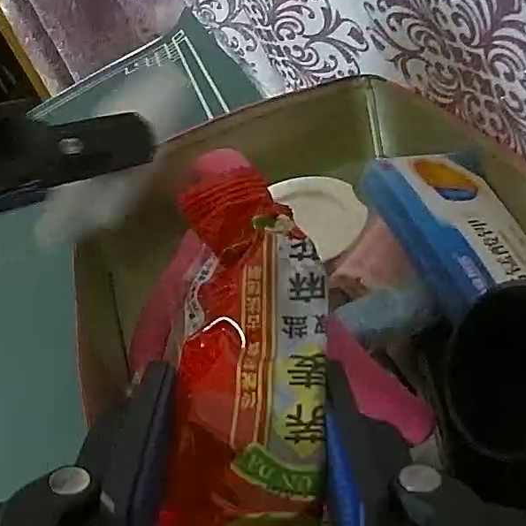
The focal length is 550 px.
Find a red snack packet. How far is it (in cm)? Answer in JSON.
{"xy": [240, 518], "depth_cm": 9.2}
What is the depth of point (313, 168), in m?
0.317
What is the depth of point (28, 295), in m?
0.359
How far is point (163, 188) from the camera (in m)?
0.295
